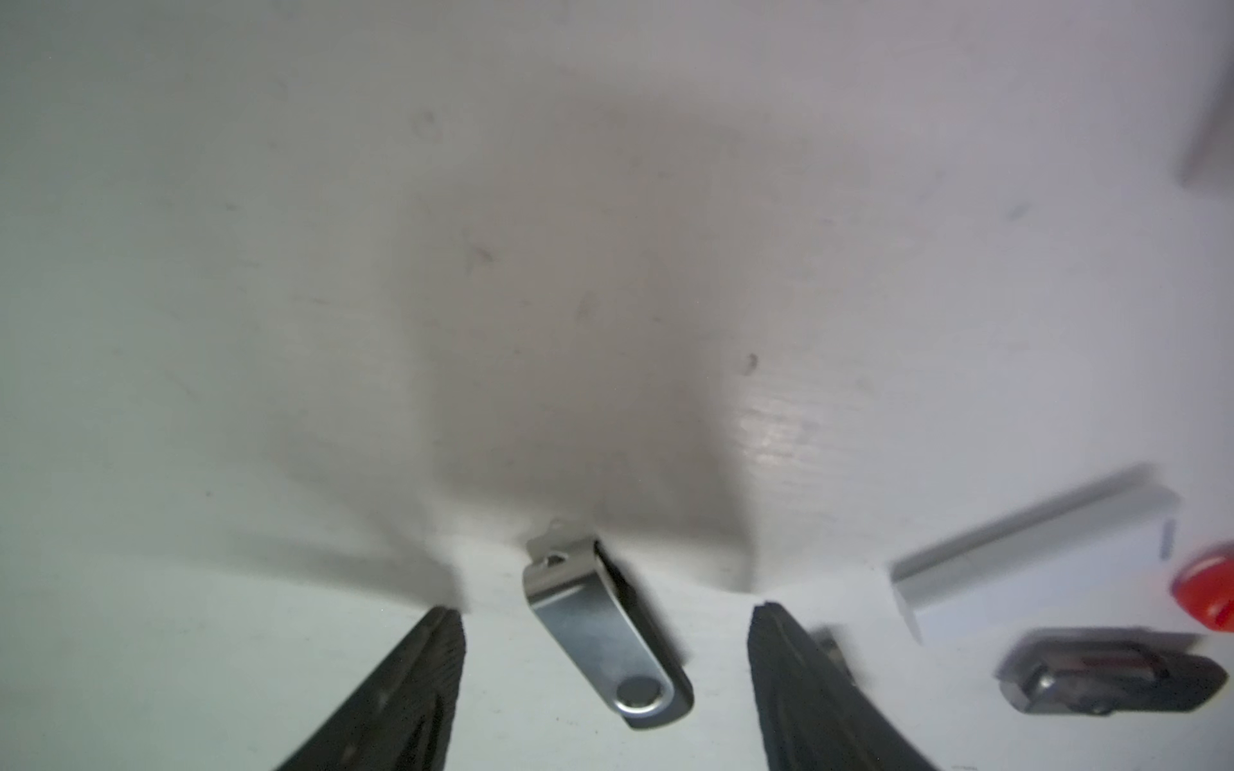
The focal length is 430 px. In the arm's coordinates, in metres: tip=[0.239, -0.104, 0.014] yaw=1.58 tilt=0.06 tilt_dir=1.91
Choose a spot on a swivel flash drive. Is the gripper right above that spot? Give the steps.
Swivel flash drive: pixel (610, 650)
Spot straight below the gripper: (613, 625)
Gap right in the image ≈ -0.001 m
Gap up in the image ≈ -0.005 m
Image right, in the arm's axes = (cos(yaw), sin(yaw)) = (cos(1.58), sin(1.58)) = (-0.009, 1.000)
Image up, in the arm's axes = (-sin(yaw), cos(yaw)) = (-1.000, -0.009)
Move = gap right × image right + gap up × image up = -0.001 × (-0.009, 1.000) + (-0.005) × (-1.000, -0.009) = (0.005, -0.001) m
Target = tip + move = (0.239, -0.104) + (0.005, -0.001) = (0.244, -0.105) m
Distance to move = √(0.005² + (-0.001)²) = 0.005 m
Lined up (within 0.02 m)? 0.005 < 0.02, so yes
